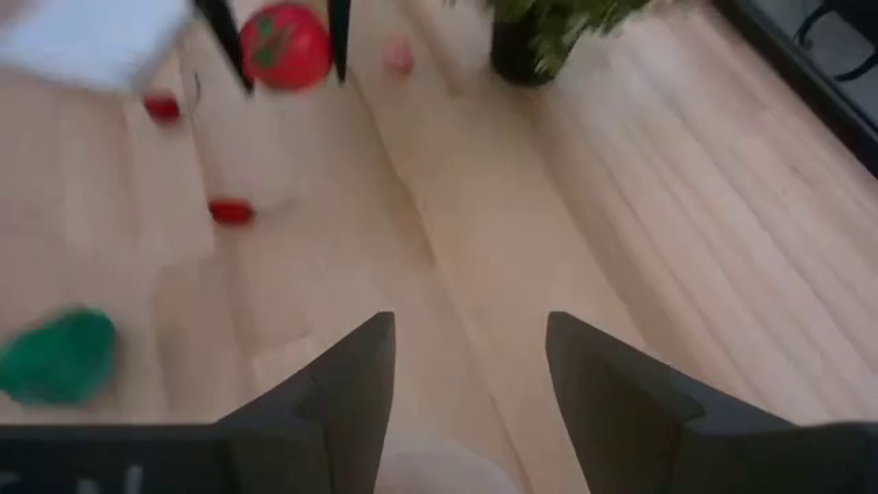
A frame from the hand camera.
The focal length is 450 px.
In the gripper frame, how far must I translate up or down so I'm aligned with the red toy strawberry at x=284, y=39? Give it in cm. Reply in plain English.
Shift 7.7cm up to line up.
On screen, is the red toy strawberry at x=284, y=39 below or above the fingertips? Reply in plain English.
In the shot, the red toy strawberry at x=284, y=39 is above the fingertips.
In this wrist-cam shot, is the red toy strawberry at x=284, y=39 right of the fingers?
no
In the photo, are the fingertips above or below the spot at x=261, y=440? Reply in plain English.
In the photo, the fingertips are above the spot at x=261, y=440.
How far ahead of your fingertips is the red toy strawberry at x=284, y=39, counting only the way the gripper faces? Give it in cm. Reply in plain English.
15.0cm.
